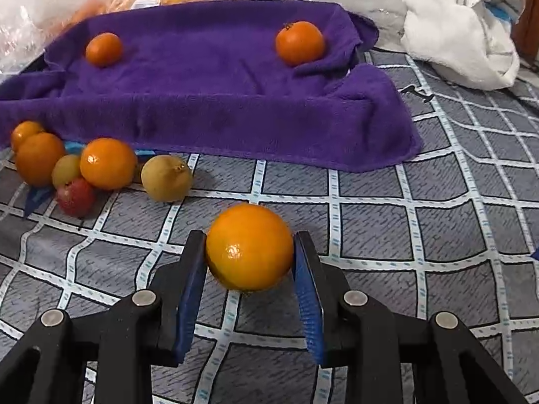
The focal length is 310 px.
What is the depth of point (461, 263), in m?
0.119
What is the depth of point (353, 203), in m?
0.156
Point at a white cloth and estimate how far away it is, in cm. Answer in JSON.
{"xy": [464, 12], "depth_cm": 20.6}
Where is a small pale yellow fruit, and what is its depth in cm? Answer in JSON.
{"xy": [166, 179], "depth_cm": 15.7}
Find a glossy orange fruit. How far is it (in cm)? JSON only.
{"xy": [249, 242], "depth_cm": 10.2}
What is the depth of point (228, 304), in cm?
12.3
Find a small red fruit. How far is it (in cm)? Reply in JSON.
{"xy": [74, 199], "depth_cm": 15.6}
